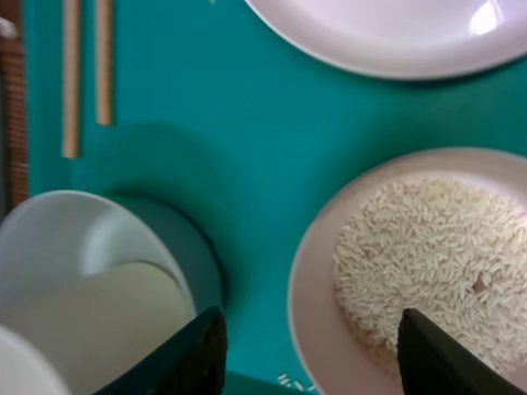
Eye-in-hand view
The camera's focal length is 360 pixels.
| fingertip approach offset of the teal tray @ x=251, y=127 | 11.2 cm. |
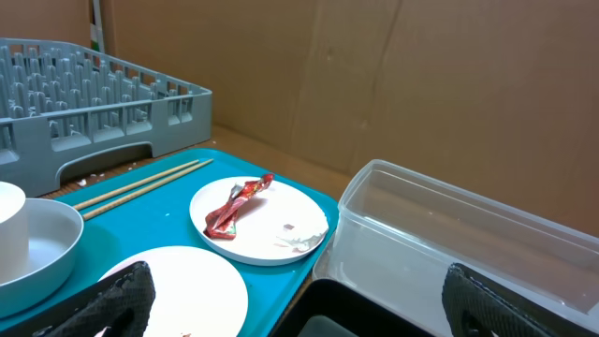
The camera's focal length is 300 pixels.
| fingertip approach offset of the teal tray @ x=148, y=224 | 23.9 cm. |
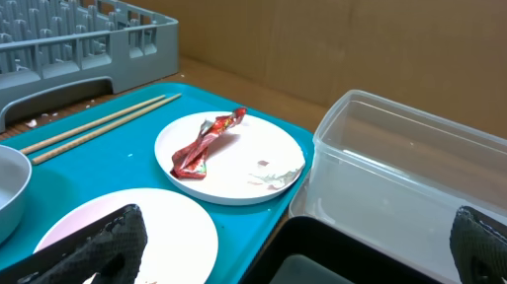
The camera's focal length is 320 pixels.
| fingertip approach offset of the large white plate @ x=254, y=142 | 32.6 cm. |
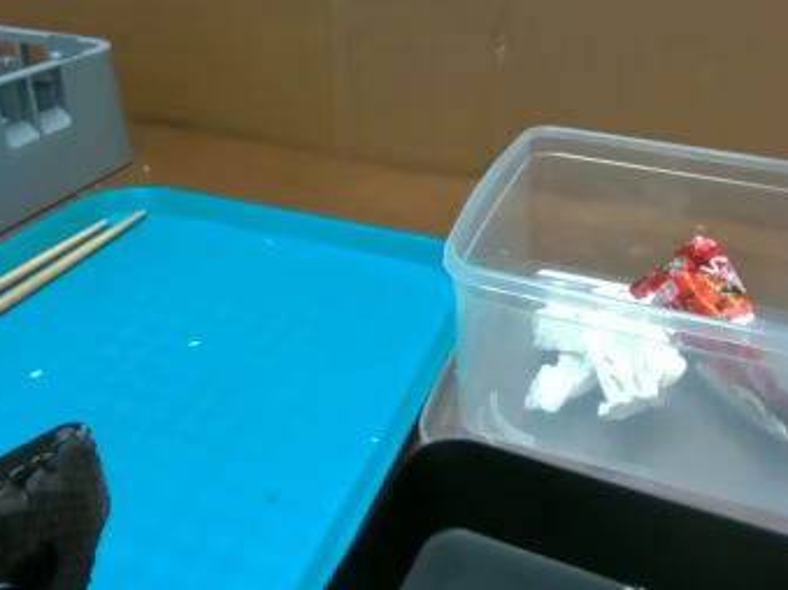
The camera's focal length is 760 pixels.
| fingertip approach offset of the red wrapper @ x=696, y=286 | 28.9 cm. |
